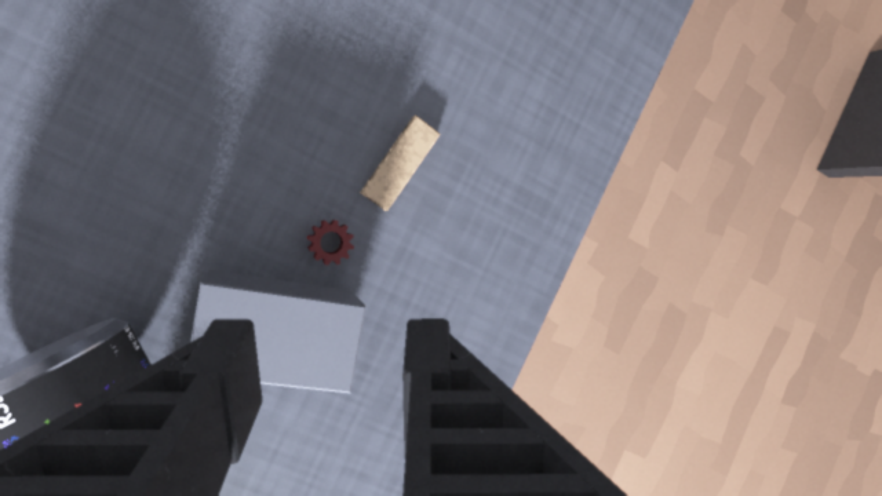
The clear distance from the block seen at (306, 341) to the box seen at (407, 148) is 0.048 meters.
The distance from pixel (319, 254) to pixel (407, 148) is 0.075 meters.
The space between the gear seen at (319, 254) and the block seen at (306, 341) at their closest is 0.013 meters.
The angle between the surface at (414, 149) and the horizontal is 0 degrees.
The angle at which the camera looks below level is 74 degrees.
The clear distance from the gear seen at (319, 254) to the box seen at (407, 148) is 0.019 meters.
